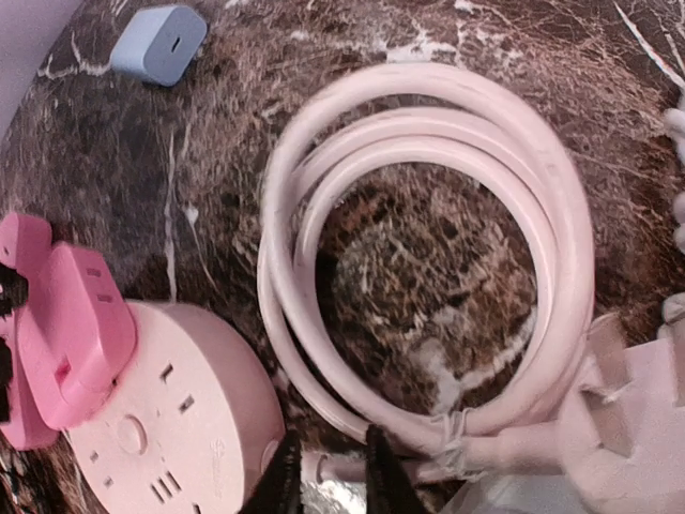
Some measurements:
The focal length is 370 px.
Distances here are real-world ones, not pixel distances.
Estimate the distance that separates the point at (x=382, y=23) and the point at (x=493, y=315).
My estimate is 12.2 cm.

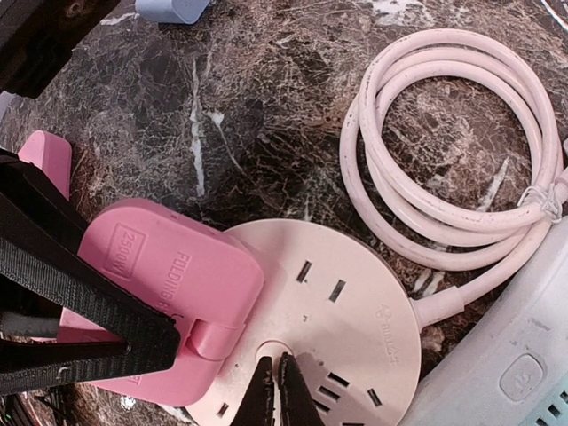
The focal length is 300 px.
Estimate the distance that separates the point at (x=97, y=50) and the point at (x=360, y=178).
My estimate is 24.5 cm.

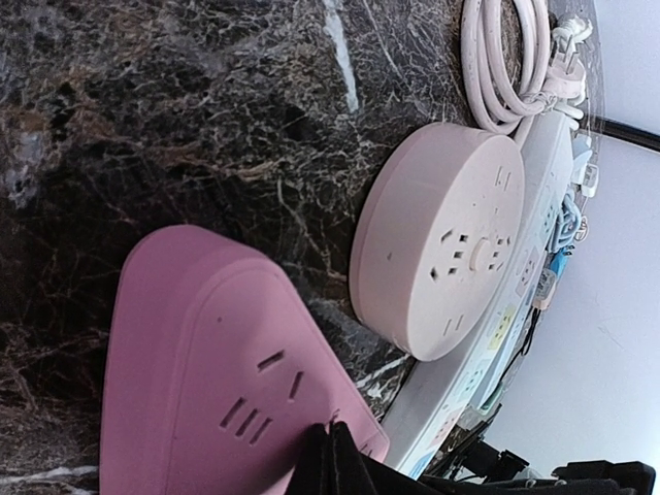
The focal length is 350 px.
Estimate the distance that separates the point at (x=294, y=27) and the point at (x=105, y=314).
My estimate is 8.7 cm.

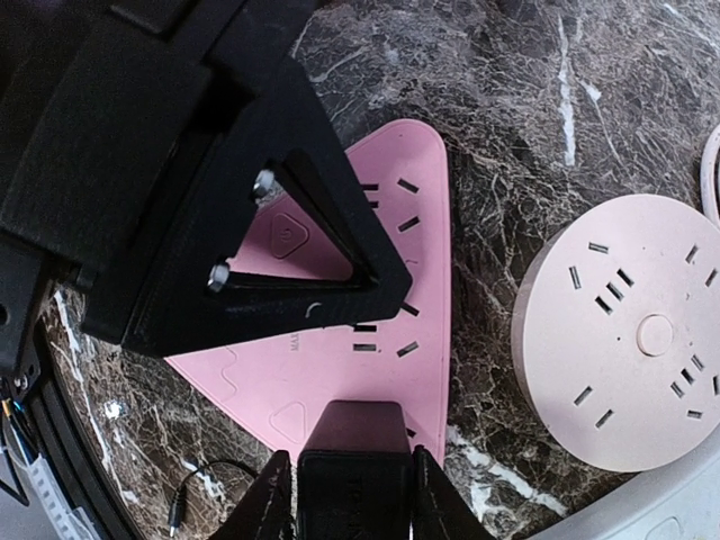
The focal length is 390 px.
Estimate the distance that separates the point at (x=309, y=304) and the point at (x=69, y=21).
My estimate is 7.6 cm.

